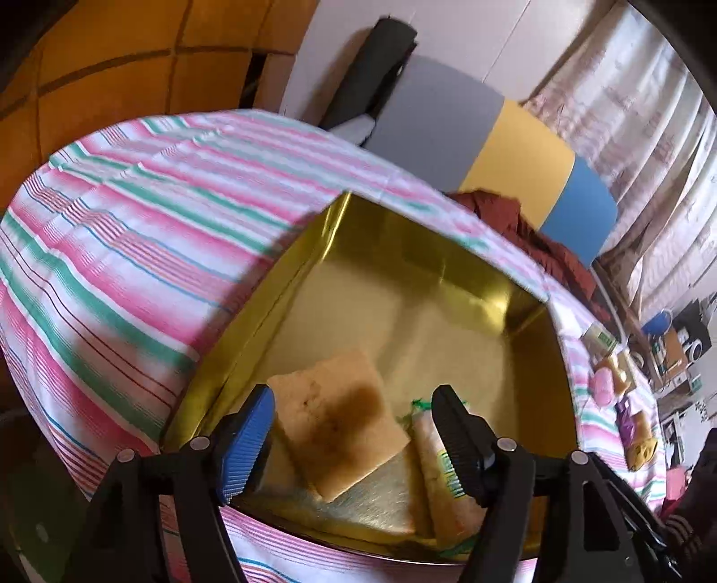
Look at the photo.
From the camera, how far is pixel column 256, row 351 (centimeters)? 17.7 centimeters
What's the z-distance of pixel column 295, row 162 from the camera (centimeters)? 36.6 centimeters
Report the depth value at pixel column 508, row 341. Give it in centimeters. 28.5 centimeters
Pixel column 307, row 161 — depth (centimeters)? 38.1 centimeters
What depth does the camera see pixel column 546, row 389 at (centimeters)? 22.4 centimeters
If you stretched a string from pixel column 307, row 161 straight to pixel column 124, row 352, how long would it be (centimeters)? 36.9 centimeters
